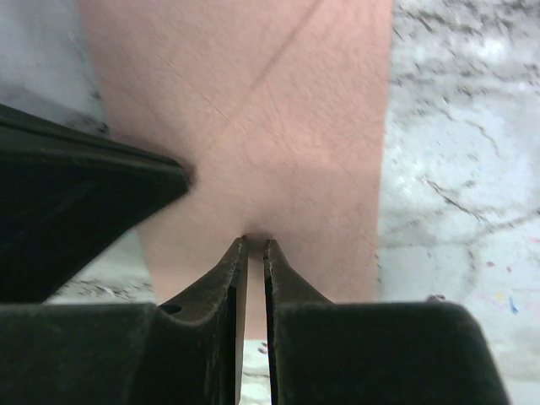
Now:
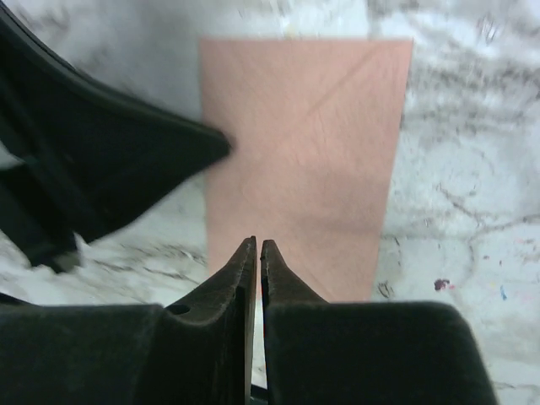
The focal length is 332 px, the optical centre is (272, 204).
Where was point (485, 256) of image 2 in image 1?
[489, 263]
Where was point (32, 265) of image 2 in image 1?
moved
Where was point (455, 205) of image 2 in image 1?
[447, 200]
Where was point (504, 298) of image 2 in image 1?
[515, 311]
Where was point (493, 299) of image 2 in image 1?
[500, 313]
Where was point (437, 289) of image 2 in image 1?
hidden
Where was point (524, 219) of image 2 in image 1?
[537, 212]
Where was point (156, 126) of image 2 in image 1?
moved
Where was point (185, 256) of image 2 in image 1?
[104, 292]
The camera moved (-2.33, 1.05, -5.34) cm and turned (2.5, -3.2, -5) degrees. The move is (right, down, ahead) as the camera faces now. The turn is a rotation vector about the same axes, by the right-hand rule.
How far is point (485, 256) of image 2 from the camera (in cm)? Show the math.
Same point in image 1: (489, 263)
Lens distortion: small
With the camera's turn undone = (489, 263) rotated by (-2.5, 3.2, 5) degrees = (512, 301)
Shift in y = 301 - 256 = 45 px
Pixels from centre = 301 - 204 = 97 px
Depth = (focal length * move down - pixels from centre * move ahead) / shift = (332 * 1.05 - 97 * (-5.34)) / 45 = (348.6 - (-517.98)) / 45 = 866.58 / 45 = 19.3 cm
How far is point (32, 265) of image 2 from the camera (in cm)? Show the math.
Same point in image 1: it moved, so can't triangulate
Depth by eye ~ 12.6 cm
